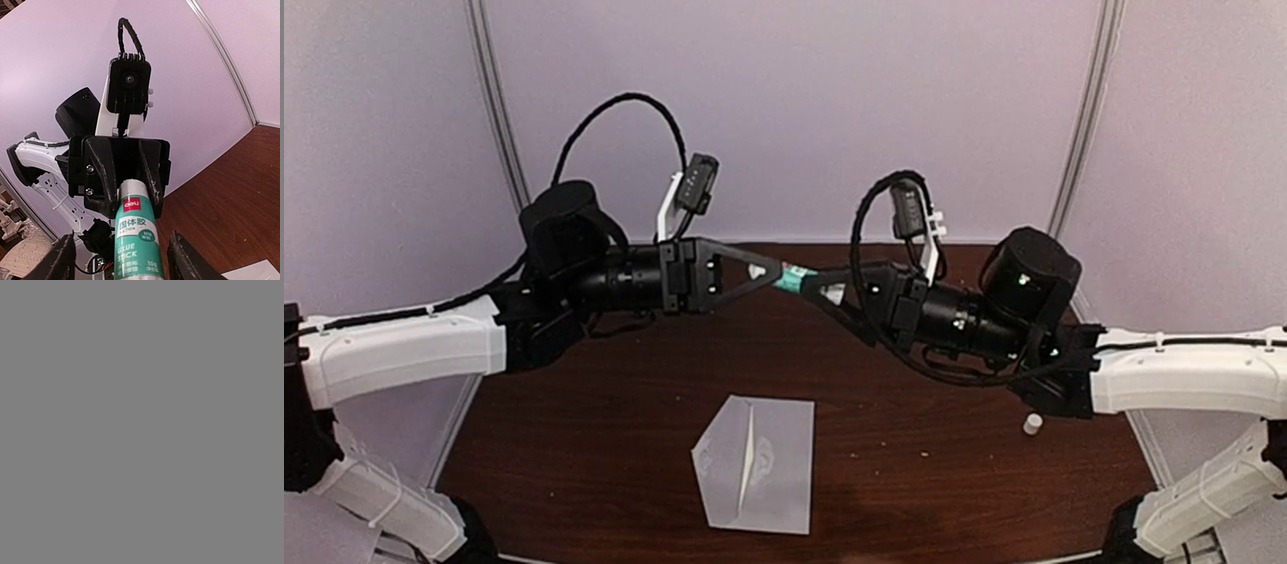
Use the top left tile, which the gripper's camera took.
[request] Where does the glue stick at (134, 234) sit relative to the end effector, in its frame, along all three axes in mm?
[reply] 6 millimeters to the right, 11 millimeters up, 2 millimeters back
